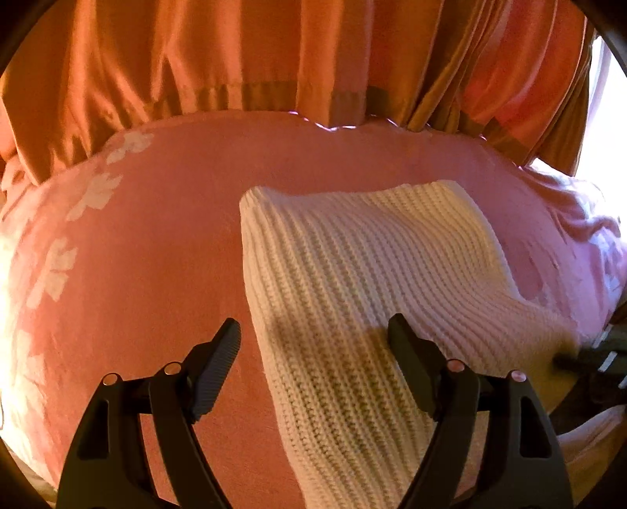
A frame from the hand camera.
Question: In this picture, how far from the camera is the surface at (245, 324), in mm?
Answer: 170

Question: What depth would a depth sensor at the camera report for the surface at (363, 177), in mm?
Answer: 304

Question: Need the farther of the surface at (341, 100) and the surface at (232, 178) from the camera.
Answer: surface at (341, 100)

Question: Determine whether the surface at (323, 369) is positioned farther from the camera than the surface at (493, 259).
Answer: No.

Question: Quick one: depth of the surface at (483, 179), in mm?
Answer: 367

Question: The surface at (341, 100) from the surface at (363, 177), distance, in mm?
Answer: 169

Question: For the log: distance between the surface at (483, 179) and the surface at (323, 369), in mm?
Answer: 466

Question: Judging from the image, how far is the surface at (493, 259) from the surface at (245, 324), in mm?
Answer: 198

